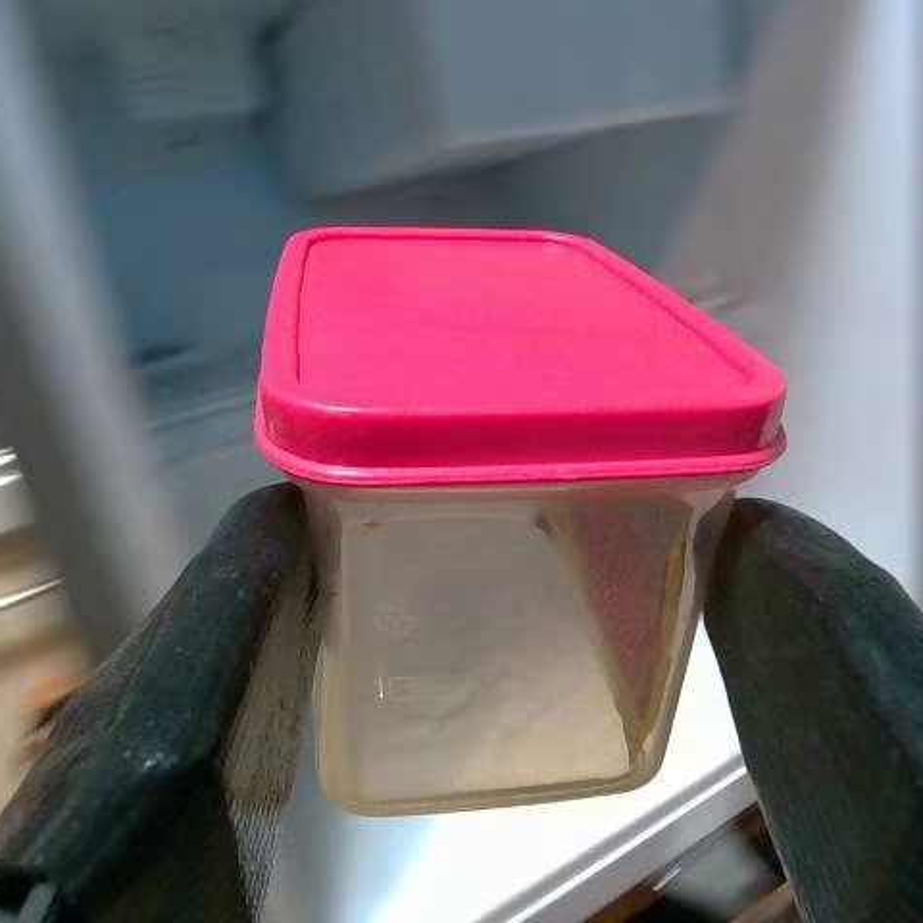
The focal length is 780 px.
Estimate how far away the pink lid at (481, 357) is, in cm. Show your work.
Real size ≈ 6.1 cm
Edge pixels: (262, 357), (762, 357)
Size in pixels = 762 - 262 = 500 px
Depth = focal length * real size / size in pixels = 780 * 6.1 / 500 = 9.5 cm
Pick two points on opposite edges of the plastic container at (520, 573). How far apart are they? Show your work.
Real size ≈ 10.4 cm
Edge pixels: (520, 233), (520, 802)
Size in pixels = 802 - 233 = 569 px
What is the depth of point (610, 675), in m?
0.11
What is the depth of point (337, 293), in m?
0.12
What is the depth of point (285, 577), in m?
0.08
